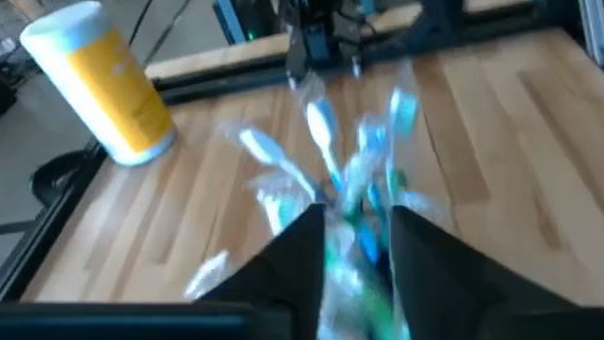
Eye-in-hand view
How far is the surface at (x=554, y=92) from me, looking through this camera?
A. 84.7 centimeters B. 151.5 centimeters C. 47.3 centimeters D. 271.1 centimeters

C

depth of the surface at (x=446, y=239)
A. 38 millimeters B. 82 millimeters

B

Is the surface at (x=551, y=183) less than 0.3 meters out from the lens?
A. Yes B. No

B

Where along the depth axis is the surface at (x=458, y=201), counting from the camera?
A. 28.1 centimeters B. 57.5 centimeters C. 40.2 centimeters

C

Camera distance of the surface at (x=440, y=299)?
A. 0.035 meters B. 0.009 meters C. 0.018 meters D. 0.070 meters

D

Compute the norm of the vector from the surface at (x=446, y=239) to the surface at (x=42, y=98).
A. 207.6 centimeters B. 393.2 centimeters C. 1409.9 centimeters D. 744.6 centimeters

B

